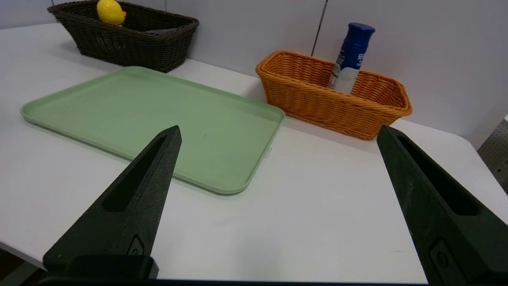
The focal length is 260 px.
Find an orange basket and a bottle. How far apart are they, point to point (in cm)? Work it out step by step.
Orange basket: pixel (323, 104), depth ≈ 47.7 cm
Bottle: pixel (350, 58), depth ≈ 47.8 cm
Gap in the image plane ≈ 9.9 cm
Depth gap = 47.8 - 47.7 = 0.1 cm
Straight-line distance = √(gap in the image plane² + depth gap²) = √(9.9² + 0.1²) = 9.9 cm
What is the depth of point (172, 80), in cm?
56.8
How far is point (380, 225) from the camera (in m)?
0.331
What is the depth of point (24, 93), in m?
0.446
